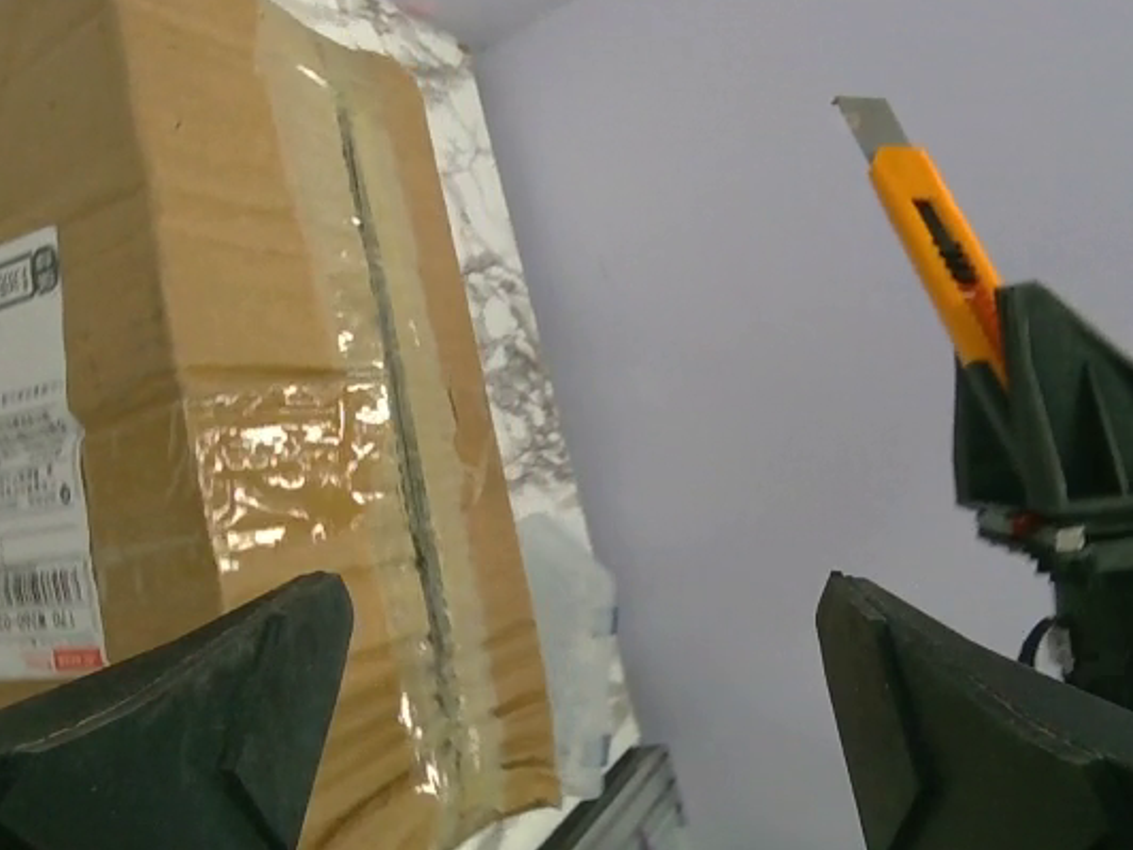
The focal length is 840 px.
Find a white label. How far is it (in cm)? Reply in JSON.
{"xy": [9, 505], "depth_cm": 24.0}
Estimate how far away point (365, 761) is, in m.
0.234
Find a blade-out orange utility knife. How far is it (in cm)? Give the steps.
Location: (942, 246)
Edges: (906, 249), (965, 220)
Size in the image = √((965 − 906)² + (249 − 220)²) = 66 px
True size ≈ 2.4 cm
Distance = focal length × true size / size in the image = 840 × 2.4 / 66 = 30.5 cm
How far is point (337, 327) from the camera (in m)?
0.250
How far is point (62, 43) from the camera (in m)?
0.220
